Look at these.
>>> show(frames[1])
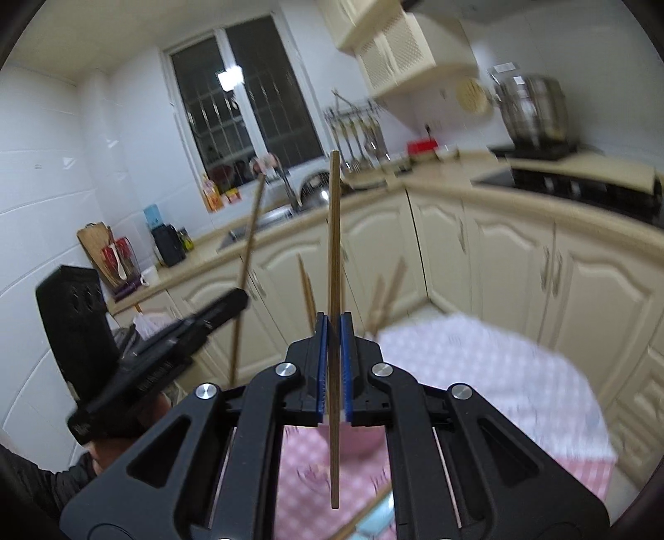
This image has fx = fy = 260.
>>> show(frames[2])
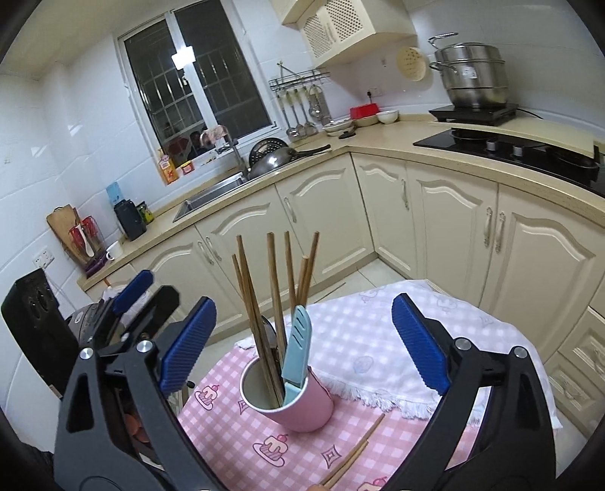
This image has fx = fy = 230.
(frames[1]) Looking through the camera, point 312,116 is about 158.6 cm away.
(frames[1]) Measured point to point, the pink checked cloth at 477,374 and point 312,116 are 175.0 cm apart.
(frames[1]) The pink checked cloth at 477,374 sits 30.0 cm from the camera.
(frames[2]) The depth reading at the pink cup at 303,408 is 19.0 cm.
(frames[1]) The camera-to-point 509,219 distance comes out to 65.9 cm.
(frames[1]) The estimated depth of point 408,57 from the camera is 99.9 cm.
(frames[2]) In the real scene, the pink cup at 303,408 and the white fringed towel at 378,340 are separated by 17.0 cm, point to point.
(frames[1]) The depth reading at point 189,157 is 140.0 cm.
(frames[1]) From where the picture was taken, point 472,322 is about 39.7 cm away.
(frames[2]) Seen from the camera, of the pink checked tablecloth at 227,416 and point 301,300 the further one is the pink checked tablecloth at 227,416.
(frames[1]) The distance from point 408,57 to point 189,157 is 144.3 cm.
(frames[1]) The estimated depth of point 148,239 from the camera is 133.0 cm.
